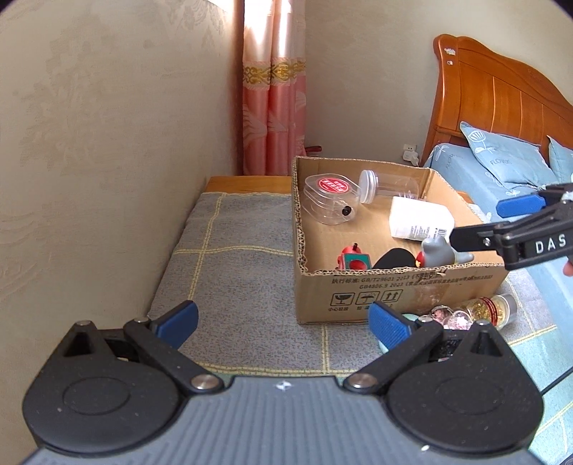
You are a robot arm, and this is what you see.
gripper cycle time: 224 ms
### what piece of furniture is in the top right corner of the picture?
a bed

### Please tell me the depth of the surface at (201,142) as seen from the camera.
Approximately 44.4 cm

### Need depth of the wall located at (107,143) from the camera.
Approximately 18.2 cm

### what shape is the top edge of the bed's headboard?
It is curved, like an arch.

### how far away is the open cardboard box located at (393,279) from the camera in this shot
Approximately 21.8 cm

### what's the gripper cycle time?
224 ms

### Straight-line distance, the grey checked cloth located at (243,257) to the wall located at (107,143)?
Approximately 20.6 cm

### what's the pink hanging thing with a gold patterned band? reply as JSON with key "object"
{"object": "curtain"}

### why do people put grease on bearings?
Grease cuts friction and wear so the bearing runs smoothly.

